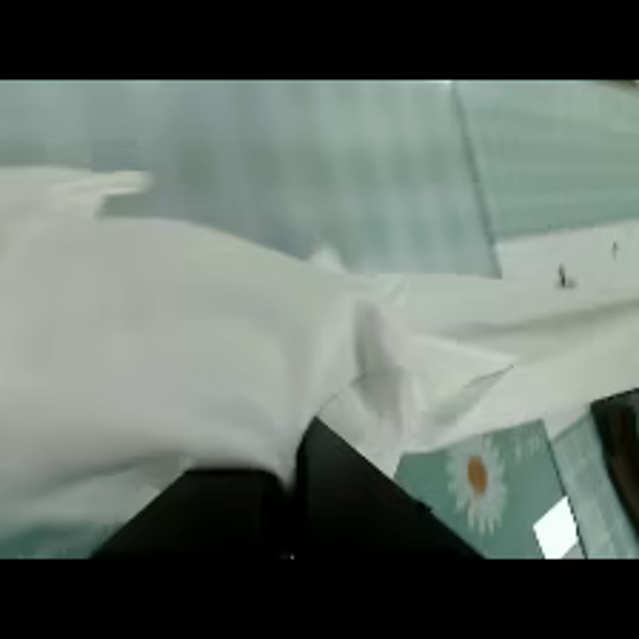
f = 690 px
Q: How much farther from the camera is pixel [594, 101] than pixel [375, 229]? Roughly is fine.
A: 60 cm
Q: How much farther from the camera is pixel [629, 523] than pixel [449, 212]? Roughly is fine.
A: 16 cm
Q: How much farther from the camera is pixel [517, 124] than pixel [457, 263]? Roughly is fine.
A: 22 cm
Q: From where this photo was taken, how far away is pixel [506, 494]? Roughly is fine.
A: 82 cm
